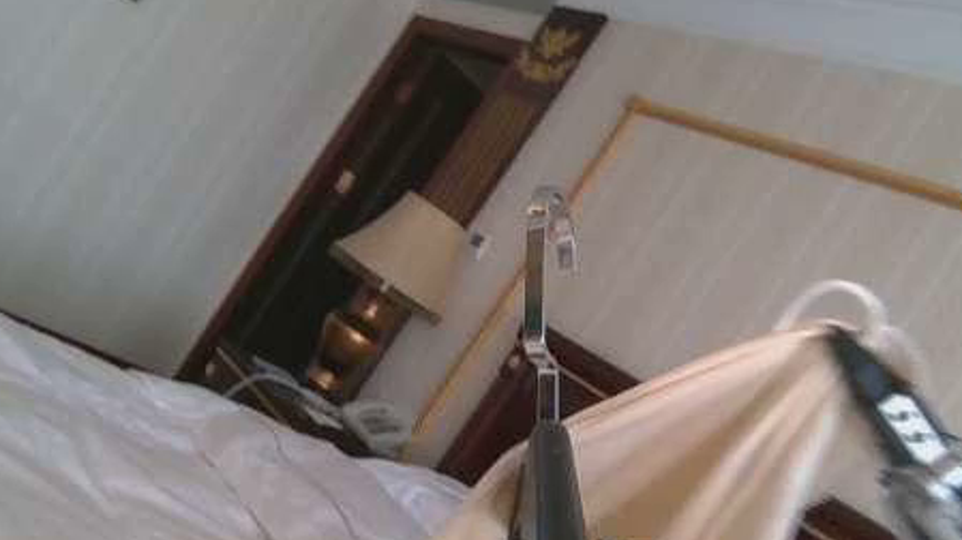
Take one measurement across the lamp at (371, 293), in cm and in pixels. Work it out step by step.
Actual size ≈ 59.6 cm
Opposite edges: (319, 338), (455, 223)
Size in the image = sqrt((455 - 319)^2 + (338 - 223)^2) = 178 px
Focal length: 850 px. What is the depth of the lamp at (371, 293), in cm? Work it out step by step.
Depth = focal length * actual size / size in the image = 850 * 59.6 / 178 = 284.6 cm
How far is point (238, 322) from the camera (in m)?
3.814
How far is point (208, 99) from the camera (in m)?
3.483
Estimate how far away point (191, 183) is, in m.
3.581
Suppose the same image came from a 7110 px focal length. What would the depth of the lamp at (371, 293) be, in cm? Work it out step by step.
Depth = focal length * actual size / size in the image = 7110 * 59.6 / 178 = 2380.7 cm
